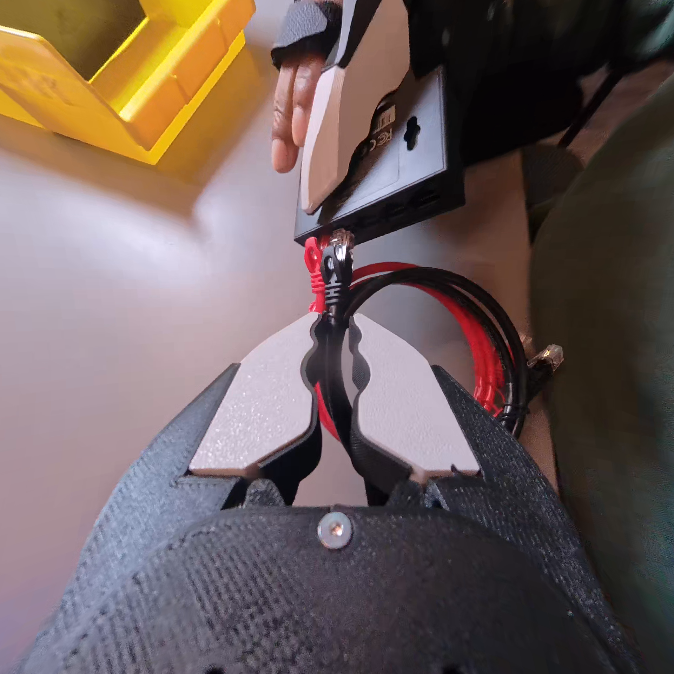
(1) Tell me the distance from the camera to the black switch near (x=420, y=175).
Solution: It's roughly 11.3 centimetres from the lens.
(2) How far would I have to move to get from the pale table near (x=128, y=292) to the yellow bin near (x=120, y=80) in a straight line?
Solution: 26.0 centimetres or so.
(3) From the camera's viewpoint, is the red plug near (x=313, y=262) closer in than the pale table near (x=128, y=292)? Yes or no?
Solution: yes
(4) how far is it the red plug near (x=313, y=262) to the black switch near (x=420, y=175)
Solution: Roughly 6.1 centimetres in a straight line.
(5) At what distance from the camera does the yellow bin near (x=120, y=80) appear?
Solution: The yellow bin near (x=120, y=80) sits about 30.8 centimetres away.
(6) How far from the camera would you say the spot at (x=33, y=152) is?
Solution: About 28.5 centimetres.
